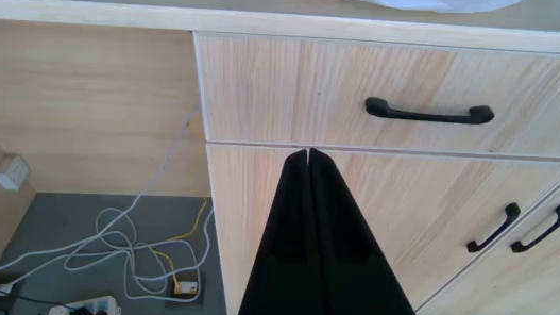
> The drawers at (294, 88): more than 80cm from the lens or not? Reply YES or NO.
NO
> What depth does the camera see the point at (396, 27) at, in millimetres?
286mm
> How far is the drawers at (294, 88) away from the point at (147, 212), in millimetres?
983mm
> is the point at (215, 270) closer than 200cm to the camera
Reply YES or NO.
YES
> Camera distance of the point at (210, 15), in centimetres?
27.8cm
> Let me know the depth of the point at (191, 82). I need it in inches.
34.6in
